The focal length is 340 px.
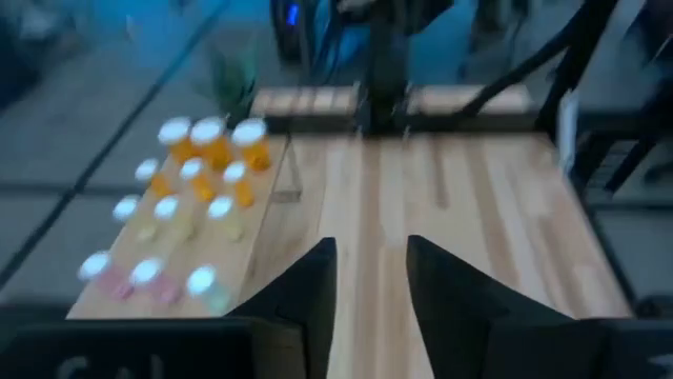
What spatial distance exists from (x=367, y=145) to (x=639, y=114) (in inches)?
23.77

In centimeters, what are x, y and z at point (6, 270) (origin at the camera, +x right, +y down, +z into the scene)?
(-159.8, 36.9, 162.0)

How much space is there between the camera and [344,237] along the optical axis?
2.009 feet

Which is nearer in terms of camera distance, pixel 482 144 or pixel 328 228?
pixel 328 228

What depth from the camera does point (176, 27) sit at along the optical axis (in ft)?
11.534

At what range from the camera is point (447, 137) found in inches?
30.72

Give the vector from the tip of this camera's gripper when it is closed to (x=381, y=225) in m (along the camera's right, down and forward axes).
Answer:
(0.065, 0.041, 0.515)

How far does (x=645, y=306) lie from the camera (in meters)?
0.465

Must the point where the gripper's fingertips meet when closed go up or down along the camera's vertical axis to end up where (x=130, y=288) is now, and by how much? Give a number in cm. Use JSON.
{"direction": "down", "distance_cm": 9.5}

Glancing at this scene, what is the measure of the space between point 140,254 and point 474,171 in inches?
24.11

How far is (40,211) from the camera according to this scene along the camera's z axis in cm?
187.4

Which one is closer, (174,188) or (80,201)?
(174,188)

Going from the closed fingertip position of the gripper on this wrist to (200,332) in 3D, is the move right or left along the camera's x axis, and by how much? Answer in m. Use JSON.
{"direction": "left", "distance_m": 0.025}

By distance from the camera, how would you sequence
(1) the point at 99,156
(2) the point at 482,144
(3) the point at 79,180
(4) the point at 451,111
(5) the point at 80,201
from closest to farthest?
(2) the point at 482,144
(4) the point at 451,111
(5) the point at 80,201
(3) the point at 79,180
(1) the point at 99,156

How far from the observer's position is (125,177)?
2004 mm

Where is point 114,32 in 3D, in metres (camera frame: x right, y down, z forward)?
(-2.370, -1.688, 3.534)

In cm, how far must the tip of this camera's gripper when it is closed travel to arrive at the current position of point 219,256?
36.2

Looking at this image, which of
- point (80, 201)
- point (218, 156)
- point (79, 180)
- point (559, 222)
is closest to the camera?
point (218, 156)

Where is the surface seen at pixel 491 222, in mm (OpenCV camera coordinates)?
(273, 53, 612)

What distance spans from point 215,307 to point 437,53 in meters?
2.827

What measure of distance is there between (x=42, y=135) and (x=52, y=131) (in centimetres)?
6.2

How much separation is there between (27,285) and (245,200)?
1745 mm

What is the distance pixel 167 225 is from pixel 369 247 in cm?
32.0

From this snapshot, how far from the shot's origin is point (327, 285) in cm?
7.8

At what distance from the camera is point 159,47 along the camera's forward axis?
3.201 metres

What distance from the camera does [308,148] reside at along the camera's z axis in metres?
0.785

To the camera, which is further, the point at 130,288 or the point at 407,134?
the point at 407,134
